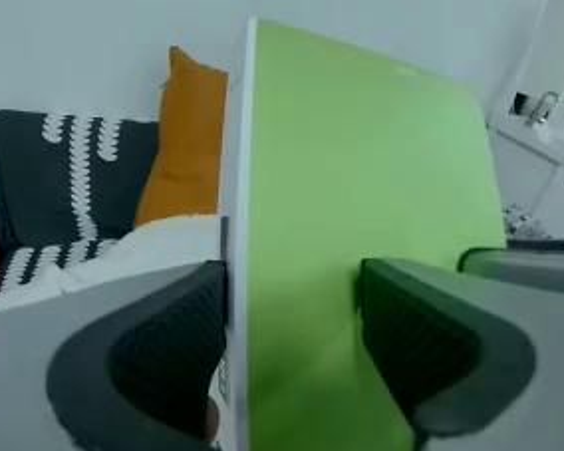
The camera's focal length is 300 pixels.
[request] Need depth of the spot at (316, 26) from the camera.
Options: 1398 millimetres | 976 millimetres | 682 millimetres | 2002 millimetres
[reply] 682 millimetres
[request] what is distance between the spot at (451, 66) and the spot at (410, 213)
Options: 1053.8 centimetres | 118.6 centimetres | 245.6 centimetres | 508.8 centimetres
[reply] 118.6 centimetres
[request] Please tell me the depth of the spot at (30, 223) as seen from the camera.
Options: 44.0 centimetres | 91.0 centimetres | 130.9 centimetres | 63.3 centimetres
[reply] 63.3 centimetres
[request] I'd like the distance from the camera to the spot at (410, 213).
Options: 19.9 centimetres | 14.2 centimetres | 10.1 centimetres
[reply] 14.2 centimetres
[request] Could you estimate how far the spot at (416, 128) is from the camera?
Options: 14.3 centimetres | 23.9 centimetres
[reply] 14.3 centimetres
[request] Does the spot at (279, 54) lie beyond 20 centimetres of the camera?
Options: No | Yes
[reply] No
